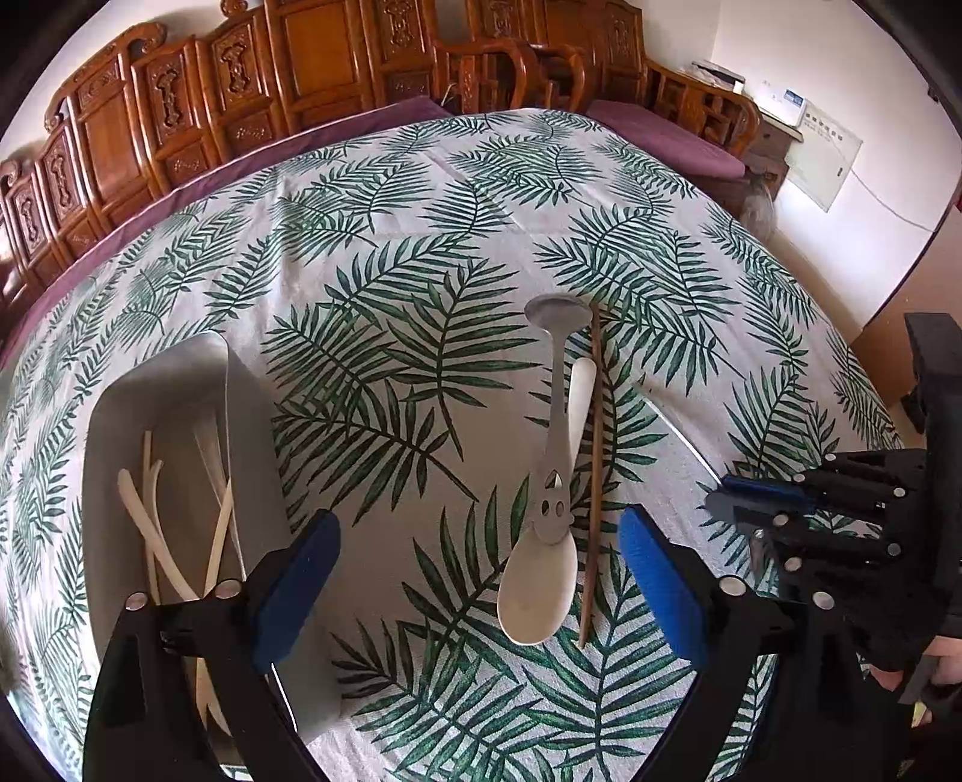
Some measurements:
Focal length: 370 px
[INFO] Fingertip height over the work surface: 44 millimeters
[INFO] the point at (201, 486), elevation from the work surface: 0 millimeters
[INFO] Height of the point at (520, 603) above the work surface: 17 millimeters
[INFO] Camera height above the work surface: 175 millimeters
